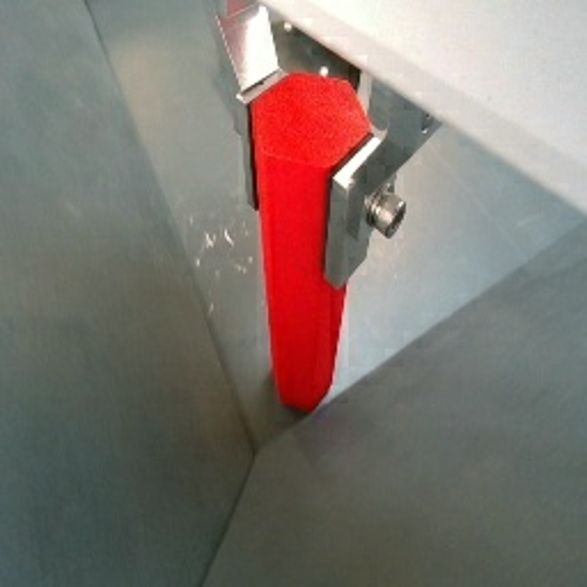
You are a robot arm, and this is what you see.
- Could you estimate how far the spot at pixel (44,193) is from the camera? Report lengths in centimeters. A rough figure will do.
- approx. 21 centimeters
- Could you estimate how far the spot at pixel (400,354) is from the camera? Report lengths in centimeters. A rough figure will do.
- approx. 25 centimeters
- Could you estimate how far the spot at pixel (228,420) is from the camera? Report lengths in centimeters. A rough figure will do.
- approx. 21 centimeters
- Could you estimate how far the spot at pixel (152,175) is from the camera? Report lengths in centimeters. A rough figure will do.
- approx. 31 centimeters
- Could you estimate how far the spot at pixel (168,95) is from the camera? Report lengths in centimeters. A rough figure will do.
- approx. 37 centimeters
- Could you estimate how far the spot at pixel (553,521) is from the camera? Report lengths in centimeters. A rough figure will do.
- approx. 11 centimeters
- What is the depth value of the spot at pixel (441,468)? Report lengths in centimeters. A rough figure will do.
- approx. 15 centimeters
